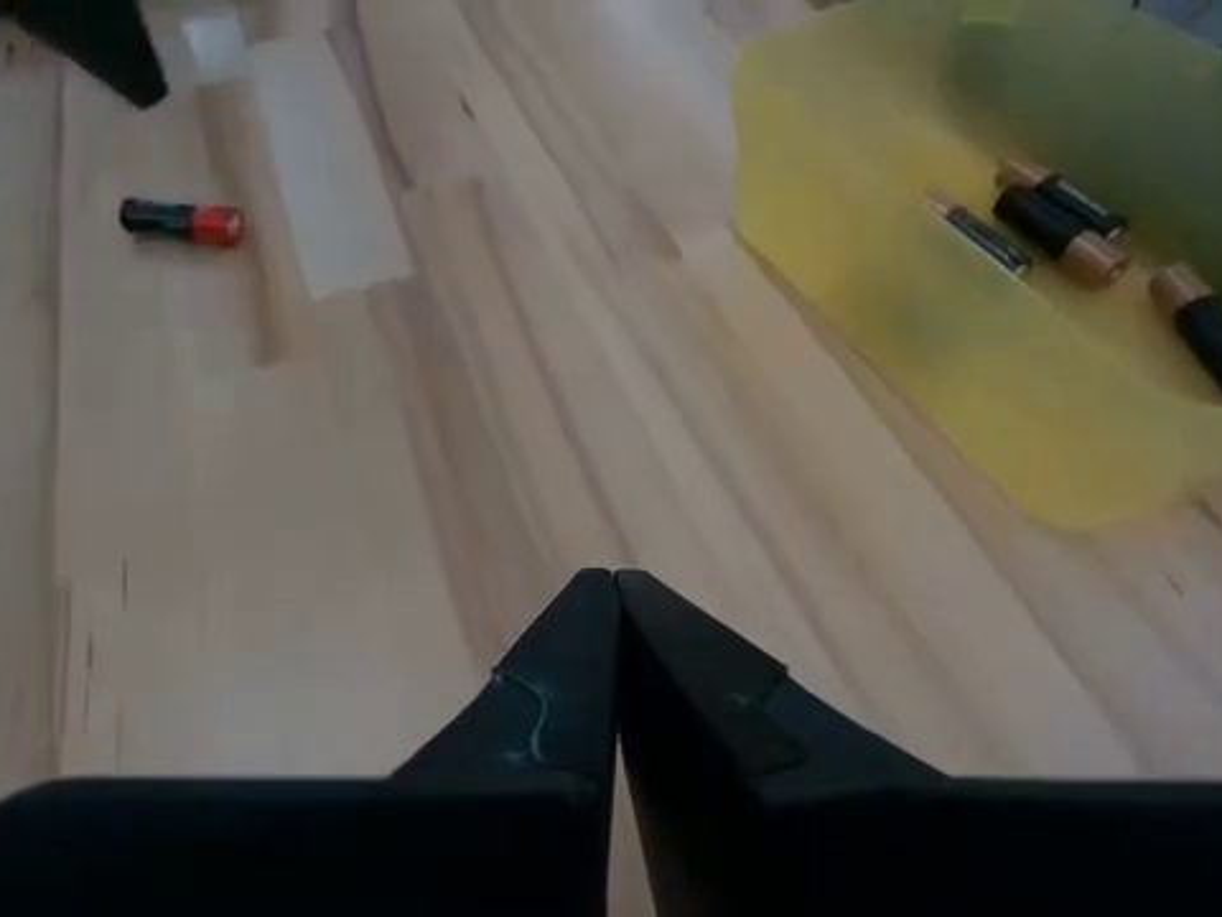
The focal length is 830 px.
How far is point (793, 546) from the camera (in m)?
0.235
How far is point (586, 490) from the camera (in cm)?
25.1
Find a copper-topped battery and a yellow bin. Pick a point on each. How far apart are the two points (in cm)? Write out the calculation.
Copper-topped battery: at (1088, 255), depth ≈ 27.8 cm
Yellow bin: at (907, 90), depth ≈ 31.6 cm
Gap across the image ≈ 8.6 cm
Depth gap = 31.6 - 27.8 = 3.8 cm
Distance = √(gap across the image² + depth gap²) = √(8.6² + 3.8²) = 9.4 cm
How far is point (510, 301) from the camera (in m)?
0.301
